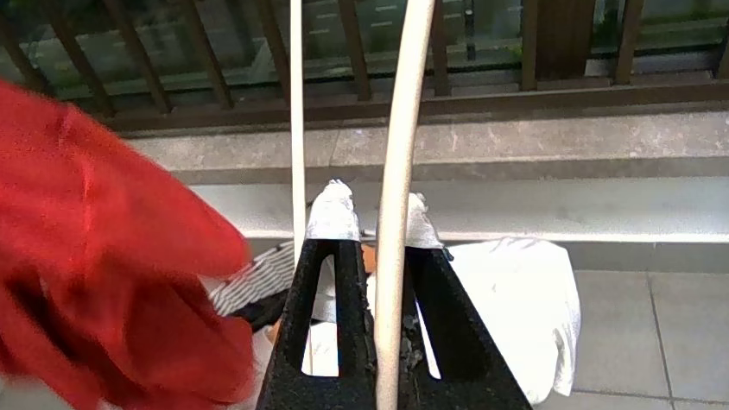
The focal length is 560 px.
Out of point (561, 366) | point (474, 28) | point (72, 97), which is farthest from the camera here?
point (72, 97)

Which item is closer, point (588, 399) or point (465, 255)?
point (465, 255)

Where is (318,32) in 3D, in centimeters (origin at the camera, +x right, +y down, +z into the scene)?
(-7.4, -26.9, 88.2)

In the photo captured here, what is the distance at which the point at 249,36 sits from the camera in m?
0.911

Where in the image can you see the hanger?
(399,173)

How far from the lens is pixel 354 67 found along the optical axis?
0.887 m

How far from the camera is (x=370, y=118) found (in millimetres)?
929

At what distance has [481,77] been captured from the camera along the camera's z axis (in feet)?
2.817

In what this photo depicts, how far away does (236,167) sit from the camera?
3.214 feet

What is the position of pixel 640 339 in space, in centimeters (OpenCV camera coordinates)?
(44.9, 22.1, 94.4)

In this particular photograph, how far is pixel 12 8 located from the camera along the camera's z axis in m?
0.954

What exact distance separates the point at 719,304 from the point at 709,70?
0.399 metres

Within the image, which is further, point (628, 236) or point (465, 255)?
point (628, 236)

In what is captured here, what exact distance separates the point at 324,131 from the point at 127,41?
0.373 meters

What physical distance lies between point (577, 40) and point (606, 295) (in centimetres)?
45.7

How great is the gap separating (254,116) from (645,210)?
680 mm

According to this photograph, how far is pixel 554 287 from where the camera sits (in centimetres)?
51.4

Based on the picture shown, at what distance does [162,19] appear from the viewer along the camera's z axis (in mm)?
917
